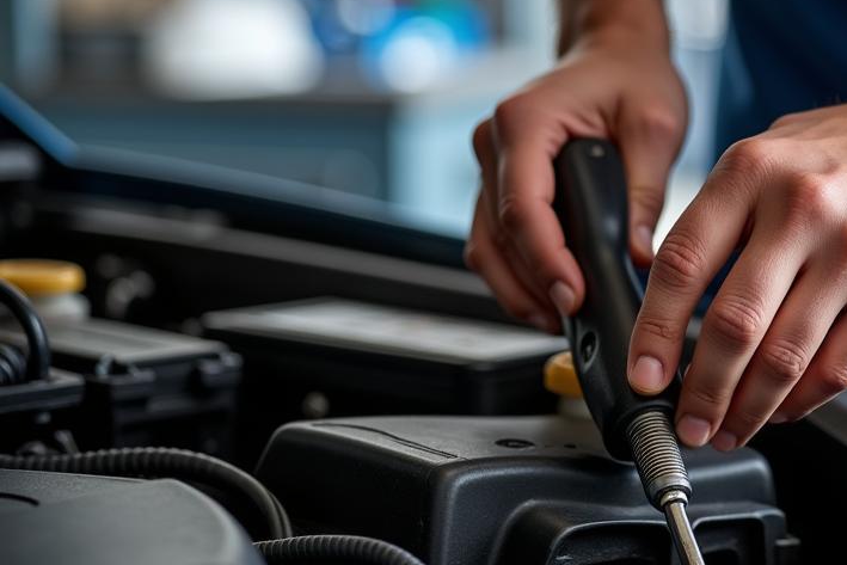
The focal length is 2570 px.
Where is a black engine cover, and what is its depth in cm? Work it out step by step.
Pixel: (520, 504)
Edges: (259, 468), (787, 541)
Size in the image = sqrt((787 - 259)**2 + (541 - 468)**2) = 533 px
Real size ~ 24.2 cm
Depth = focal length * real size / size in the image = 2570 * 24.2 / 533 = 116.7 cm
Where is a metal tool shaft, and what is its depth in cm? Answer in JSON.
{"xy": [673, 509], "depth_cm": 112.8}
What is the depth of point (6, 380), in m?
1.282
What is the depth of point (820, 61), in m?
1.763
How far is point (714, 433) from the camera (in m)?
1.197
